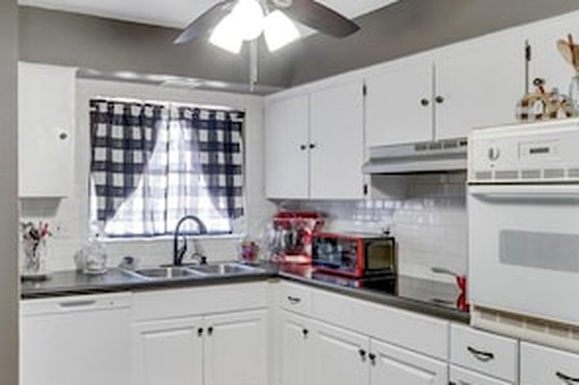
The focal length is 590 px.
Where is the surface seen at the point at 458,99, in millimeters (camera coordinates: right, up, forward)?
(813, 467, 3076)

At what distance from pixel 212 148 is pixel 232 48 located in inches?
77.9

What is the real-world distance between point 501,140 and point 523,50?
0.52 meters

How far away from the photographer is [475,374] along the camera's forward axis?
2621 millimetres

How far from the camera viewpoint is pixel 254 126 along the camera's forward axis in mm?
4540

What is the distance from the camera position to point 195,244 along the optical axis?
4205 millimetres

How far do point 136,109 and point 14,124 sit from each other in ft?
3.98

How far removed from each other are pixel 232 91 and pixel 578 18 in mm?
2353

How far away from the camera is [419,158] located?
3165 mm

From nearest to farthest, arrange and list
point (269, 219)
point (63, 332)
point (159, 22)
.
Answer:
1. point (63, 332)
2. point (159, 22)
3. point (269, 219)

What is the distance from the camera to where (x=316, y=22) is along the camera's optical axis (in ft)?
7.92

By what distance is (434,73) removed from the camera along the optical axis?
3.19 m

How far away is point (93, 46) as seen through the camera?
3413mm

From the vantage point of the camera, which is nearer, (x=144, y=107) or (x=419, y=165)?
(x=419, y=165)

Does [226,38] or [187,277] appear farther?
[187,277]

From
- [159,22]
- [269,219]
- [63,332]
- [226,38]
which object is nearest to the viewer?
[226,38]

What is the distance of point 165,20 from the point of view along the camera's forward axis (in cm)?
364

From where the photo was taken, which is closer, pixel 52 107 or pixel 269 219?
pixel 52 107

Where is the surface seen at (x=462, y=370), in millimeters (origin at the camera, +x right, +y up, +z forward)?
(715, -757, 2674)

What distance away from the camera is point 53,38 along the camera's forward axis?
3261 mm

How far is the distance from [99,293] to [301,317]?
1.20 metres

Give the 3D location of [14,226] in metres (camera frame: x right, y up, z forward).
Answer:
(-1.40, -0.17, 2.81)

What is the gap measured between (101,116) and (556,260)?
2.76m
